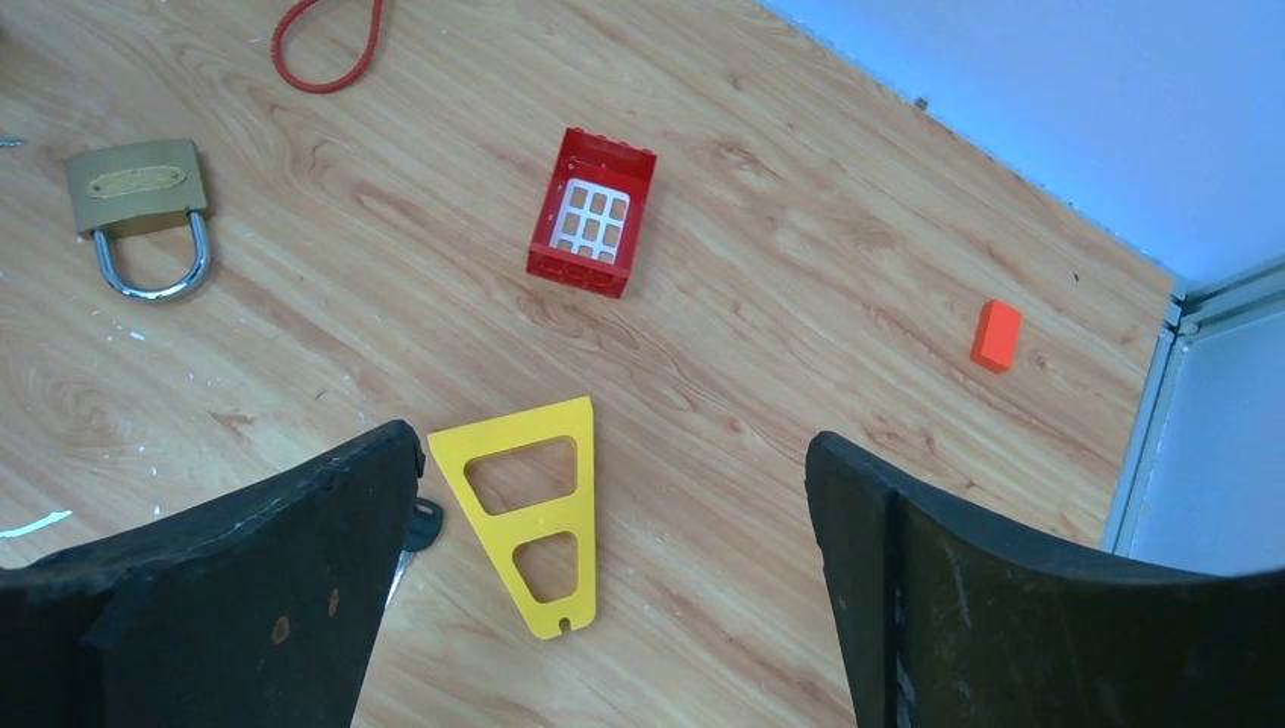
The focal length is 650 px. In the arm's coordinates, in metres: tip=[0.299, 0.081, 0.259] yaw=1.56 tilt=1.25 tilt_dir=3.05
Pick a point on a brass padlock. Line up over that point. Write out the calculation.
Brass padlock: pixel (135, 185)
Spot straight below the gripper: (534, 539)
Offset right in the picture ≈ -0.241 m
Offset up in the picture ≈ 0.193 m
Picture right, in the arm's axes = (cos(yaw), sin(yaw)) = (cos(1.56), sin(1.56)) = (0.011, 1.000)
Picture up, in the arm's axes = (-sin(yaw), cos(yaw)) = (-1.000, 0.011)
Move = offset right × picture right + offset up × picture up = -0.241 × (0.011, 1.000) + 0.193 × (-1.000, 0.011) = (-0.196, -0.239) m
Target = tip + move = (0.299, 0.081) + (-0.196, -0.239) = (0.103, -0.158) m
Distance to move = √((-0.196)² + (-0.239)²) = 0.309 m
Lined up already (within 0.02 m)? 0.309 ≥ 0.02, so no
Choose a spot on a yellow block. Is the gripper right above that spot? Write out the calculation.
Yellow block: pixel (497, 436)
Spot straight below the gripper: (534, 539)
Offset right in the picture ≈ -0.024 m
Offset up in the picture ≈ 0.057 m
Picture right, in the arm's axes = (cos(yaw), sin(yaw)) = (cos(1.56), sin(1.56)) = (0.011, 1.000)
Picture up, in the arm's axes = (-sin(yaw), cos(yaw)) = (-1.000, 0.011)
Move = offset right × picture right + offset up × picture up = -0.024 × (0.011, 1.000) + 0.057 × (-1.000, 0.011) = (-0.057, -0.023) m
Target = tip + move = (0.299, 0.081) + (-0.057, -0.023) = (0.242, 0.058) m
Distance to move = √((-0.057)² + (-0.023)²) = 0.061 m
Lined up (within 0.02 m)? 0.061 ≥ 0.02, so no
